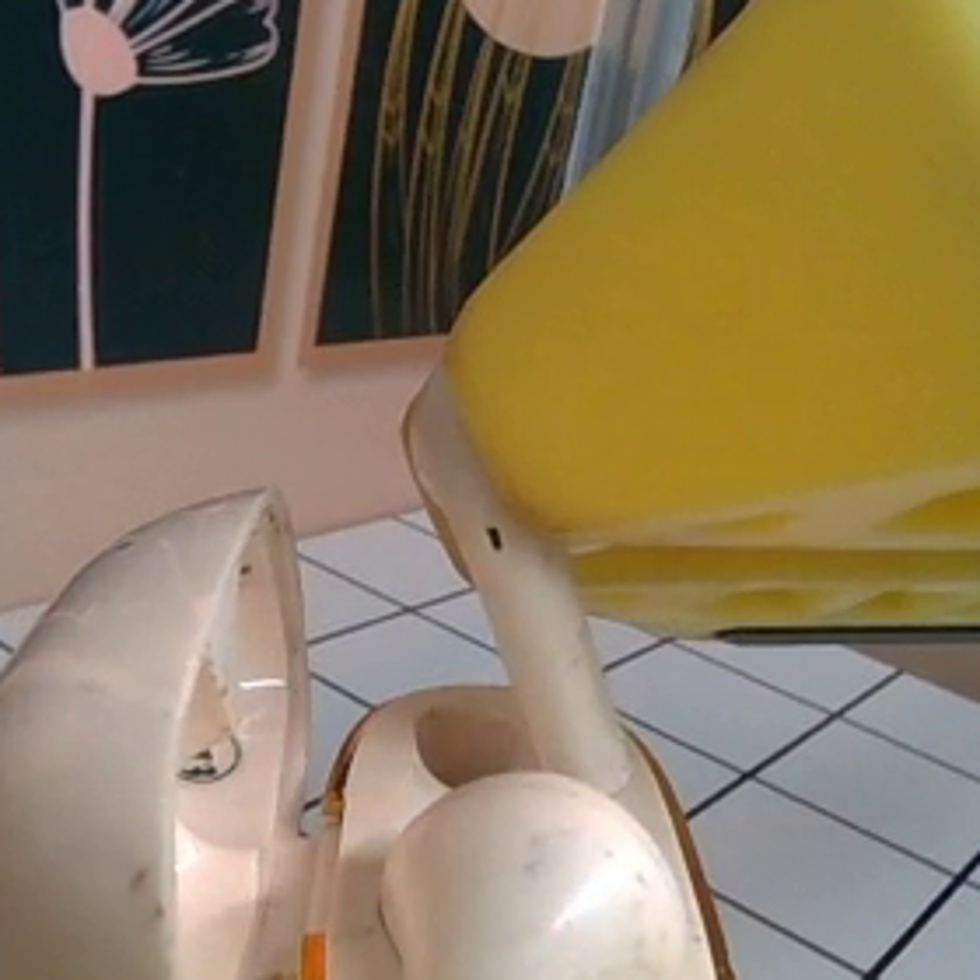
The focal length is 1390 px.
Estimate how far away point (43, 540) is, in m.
0.641
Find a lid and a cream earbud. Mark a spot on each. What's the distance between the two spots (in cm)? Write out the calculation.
Lid: at (127, 862), depth ≈ 5.9 cm
Cream earbud: at (530, 901), depth ≈ 6.5 cm
Gap in the image plane ≈ 1.8 cm
Depth gap = 6.5 − 5.9 = 0.6 cm
Distance = √(gap in the image plane² + depth gap²) = √(1.8² + 0.6²) = 1.9 cm
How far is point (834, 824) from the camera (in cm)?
59.8
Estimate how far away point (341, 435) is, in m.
0.787
